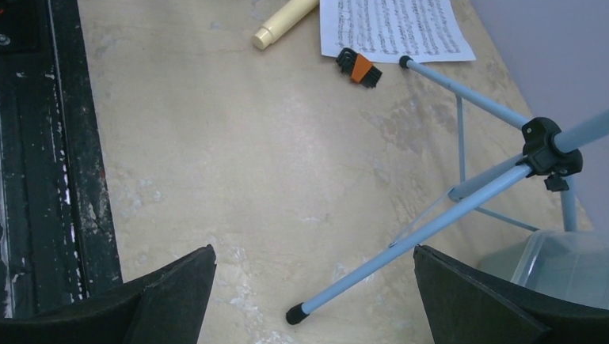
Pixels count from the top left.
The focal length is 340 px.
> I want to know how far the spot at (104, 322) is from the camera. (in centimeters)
7.1 cm.
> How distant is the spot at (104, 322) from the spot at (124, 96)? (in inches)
18.4 in.
